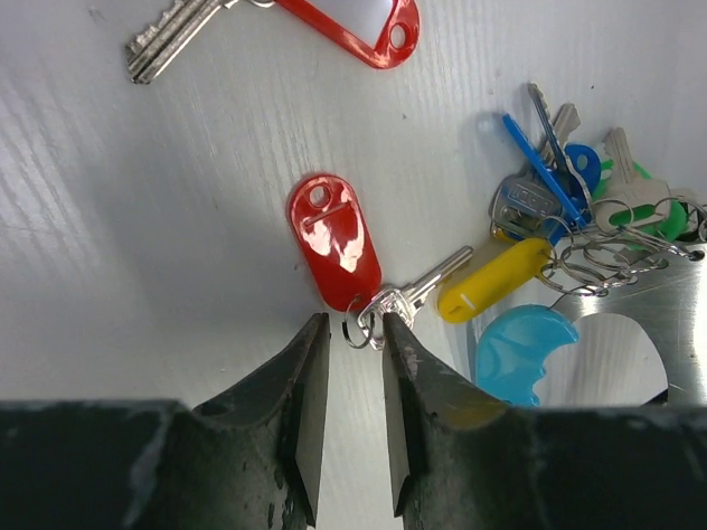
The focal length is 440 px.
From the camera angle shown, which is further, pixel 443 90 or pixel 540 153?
pixel 540 153

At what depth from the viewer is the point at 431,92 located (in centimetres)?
13.5

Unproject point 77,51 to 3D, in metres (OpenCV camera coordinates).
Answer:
(-0.060, -0.047, 0.095)

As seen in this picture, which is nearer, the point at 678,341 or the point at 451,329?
the point at 678,341

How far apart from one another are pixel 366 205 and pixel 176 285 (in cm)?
6.2

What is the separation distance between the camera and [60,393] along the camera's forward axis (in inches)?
4.75

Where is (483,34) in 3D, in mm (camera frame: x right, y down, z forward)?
(41, -73, 135)

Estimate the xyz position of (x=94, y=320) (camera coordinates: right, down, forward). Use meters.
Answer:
(-0.069, 0.015, 0.117)

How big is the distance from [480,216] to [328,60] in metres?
0.080

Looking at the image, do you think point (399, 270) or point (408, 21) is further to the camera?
point (399, 270)

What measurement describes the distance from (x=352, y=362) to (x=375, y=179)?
68mm

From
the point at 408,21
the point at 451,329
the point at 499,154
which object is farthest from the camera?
the point at 451,329

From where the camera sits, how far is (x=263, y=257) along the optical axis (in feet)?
0.432

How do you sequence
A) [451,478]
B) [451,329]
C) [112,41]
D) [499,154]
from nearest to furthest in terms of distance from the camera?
[451,478] → [112,41] → [499,154] → [451,329]

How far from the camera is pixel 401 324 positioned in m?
0.127

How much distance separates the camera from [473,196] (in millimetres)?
158

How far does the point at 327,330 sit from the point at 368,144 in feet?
0.189

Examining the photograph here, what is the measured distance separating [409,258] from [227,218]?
6.6 cm

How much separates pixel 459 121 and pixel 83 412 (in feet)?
0.449

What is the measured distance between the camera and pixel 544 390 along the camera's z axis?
8.97 inches

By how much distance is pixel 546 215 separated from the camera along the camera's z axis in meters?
0.157

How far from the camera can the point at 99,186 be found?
0.106 metres

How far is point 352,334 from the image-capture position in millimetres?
158
